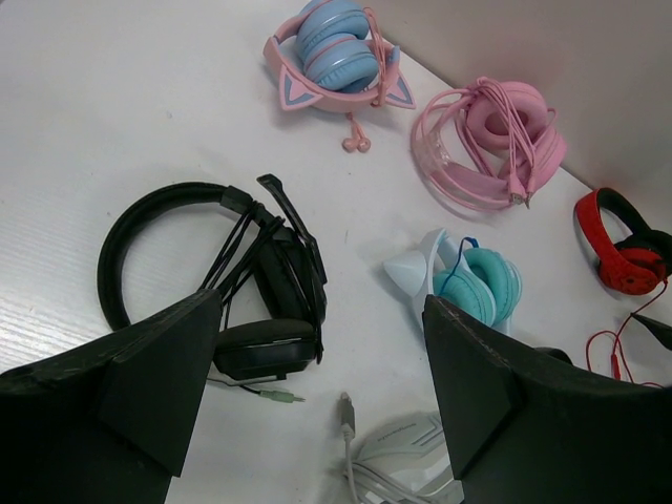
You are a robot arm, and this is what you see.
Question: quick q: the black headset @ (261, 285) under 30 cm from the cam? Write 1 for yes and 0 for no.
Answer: 0

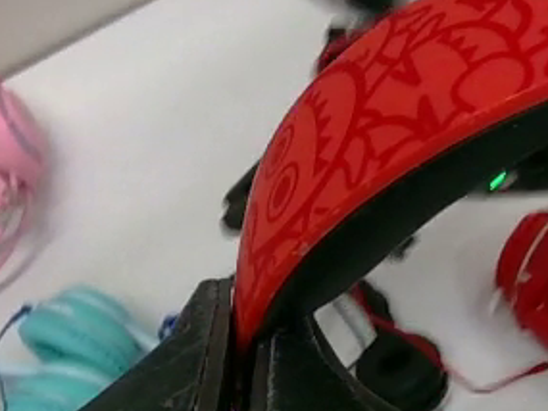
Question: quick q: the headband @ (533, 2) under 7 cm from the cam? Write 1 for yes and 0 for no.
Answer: 0

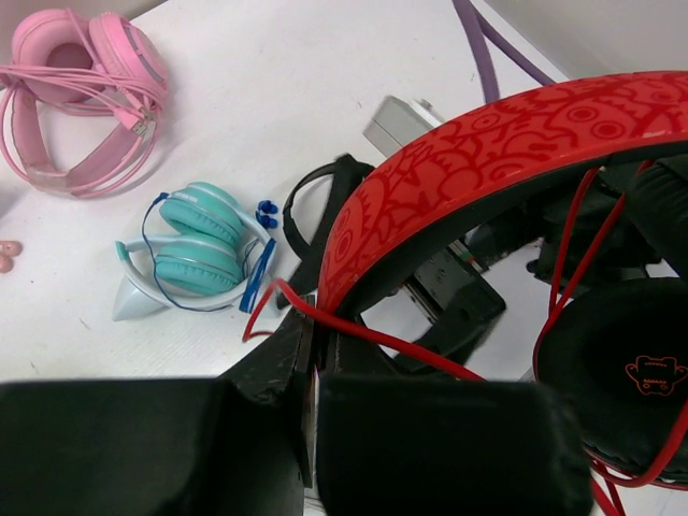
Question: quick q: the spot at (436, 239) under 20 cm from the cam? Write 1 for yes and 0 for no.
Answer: 1

